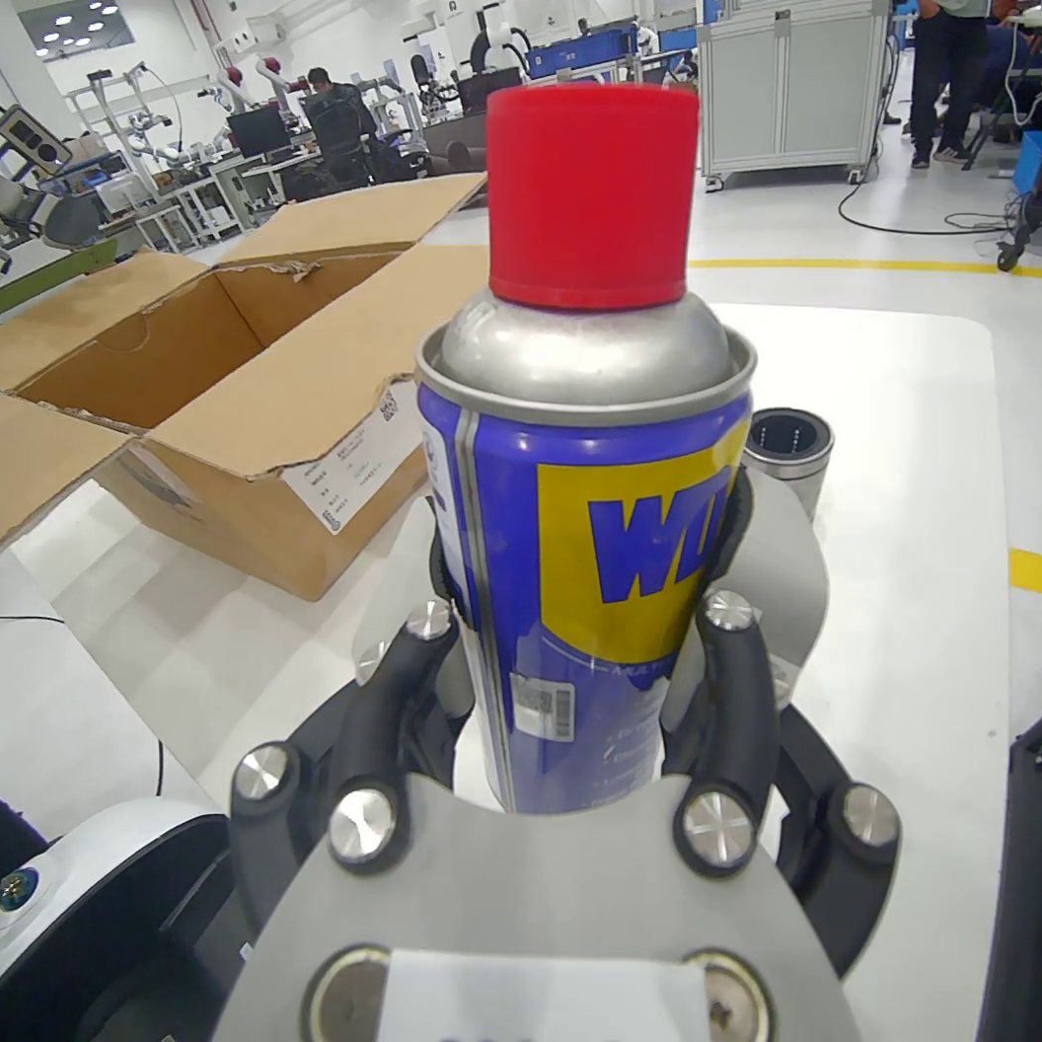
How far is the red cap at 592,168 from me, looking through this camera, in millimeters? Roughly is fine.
approx. 62 mm
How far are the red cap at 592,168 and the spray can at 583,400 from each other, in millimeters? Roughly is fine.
approx. 31 mm
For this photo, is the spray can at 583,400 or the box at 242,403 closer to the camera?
the spray can
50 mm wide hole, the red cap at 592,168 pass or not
yep
